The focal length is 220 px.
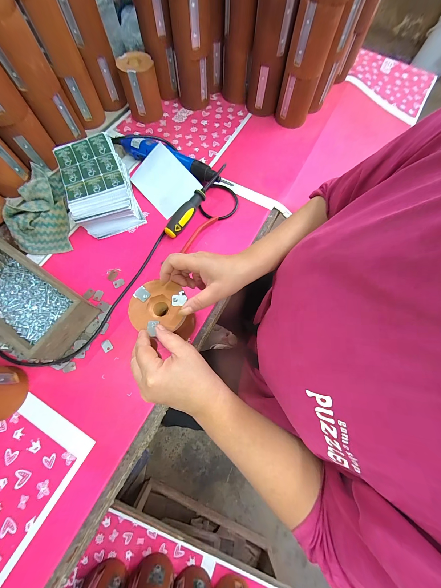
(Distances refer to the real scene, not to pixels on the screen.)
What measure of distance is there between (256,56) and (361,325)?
2.119 ft

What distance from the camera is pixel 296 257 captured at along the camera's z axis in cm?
25.0

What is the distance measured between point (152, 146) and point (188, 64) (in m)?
0.22

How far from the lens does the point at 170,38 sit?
1.536ft

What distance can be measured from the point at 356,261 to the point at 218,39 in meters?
0.66

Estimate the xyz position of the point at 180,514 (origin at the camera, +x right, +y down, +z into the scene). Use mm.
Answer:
(-146, 808, 787)

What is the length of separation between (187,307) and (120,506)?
0.54 metres

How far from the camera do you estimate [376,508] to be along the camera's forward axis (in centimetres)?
15.3

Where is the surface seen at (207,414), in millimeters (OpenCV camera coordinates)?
(-13, 125, 223)

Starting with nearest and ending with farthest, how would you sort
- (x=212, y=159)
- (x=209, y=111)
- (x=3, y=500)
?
(x=3, y=500), (x=212, y=159), (x=209, y=111)

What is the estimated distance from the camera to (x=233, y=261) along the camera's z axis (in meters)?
0.28

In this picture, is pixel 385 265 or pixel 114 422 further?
pixel 114 422

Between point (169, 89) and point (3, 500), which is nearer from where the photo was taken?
point (3, 500)

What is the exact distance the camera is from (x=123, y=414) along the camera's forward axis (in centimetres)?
33.1

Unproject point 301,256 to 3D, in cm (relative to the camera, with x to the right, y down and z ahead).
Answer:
(9.0, -4.2, 24.0)

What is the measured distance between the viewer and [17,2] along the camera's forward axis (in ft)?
1.11

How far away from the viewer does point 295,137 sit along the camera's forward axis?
21.55 inches

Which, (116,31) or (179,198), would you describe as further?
(116,31)

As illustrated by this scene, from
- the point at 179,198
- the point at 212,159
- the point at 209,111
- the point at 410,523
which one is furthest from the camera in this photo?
the point at 209,111

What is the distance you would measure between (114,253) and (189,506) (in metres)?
0.97

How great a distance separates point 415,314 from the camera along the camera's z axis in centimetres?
14.0

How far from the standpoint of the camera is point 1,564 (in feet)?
0.89

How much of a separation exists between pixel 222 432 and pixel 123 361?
212mm
